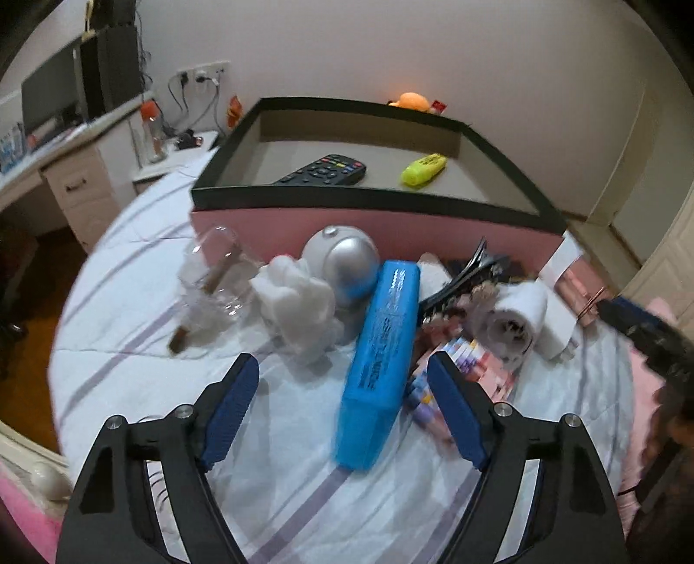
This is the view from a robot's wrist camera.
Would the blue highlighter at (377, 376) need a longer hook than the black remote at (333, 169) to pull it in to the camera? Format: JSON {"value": "no"}
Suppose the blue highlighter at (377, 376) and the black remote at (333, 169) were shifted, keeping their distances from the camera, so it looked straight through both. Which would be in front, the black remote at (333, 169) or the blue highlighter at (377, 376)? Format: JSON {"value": "the blue highlighter"}
